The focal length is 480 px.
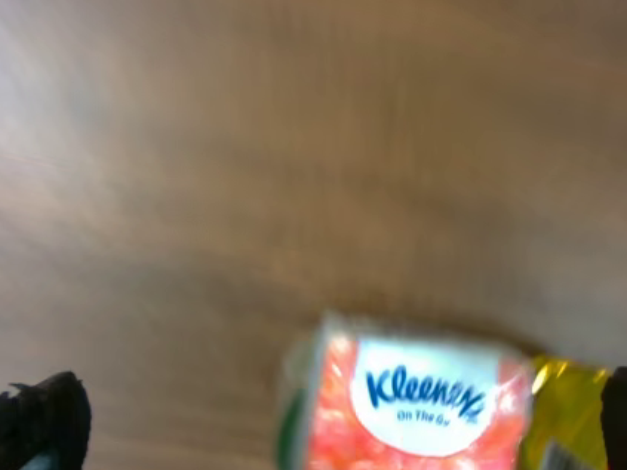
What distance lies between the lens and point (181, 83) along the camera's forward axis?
21.4cm

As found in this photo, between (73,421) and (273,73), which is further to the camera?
(273,73)

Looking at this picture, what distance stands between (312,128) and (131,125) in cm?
7.7

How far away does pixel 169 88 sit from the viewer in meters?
0.214

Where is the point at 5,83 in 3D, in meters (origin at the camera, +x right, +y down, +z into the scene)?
(-0.128, -0.063, 0.210)

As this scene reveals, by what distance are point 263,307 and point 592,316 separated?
159 millimetres

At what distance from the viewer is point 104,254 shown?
0.212 metres

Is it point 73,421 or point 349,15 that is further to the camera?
point 349,15

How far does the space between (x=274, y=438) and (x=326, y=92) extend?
156 millimetres

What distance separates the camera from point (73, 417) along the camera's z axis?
0.287 ft

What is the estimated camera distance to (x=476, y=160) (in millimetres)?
221

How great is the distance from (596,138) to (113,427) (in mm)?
260

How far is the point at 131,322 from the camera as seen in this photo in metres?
0.213

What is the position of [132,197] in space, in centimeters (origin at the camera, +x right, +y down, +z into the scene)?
(-7.7, -1.6, 21.3)

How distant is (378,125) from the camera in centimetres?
21.8

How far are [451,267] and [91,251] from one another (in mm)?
158

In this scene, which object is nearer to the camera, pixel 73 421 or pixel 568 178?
pixel 73 421

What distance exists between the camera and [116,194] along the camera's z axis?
212 mm

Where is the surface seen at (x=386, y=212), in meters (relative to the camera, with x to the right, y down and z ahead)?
(0.034, -0.010, 0.218)

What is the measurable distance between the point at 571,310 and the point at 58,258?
9.22 inches

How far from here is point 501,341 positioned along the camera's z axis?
222 millimetres
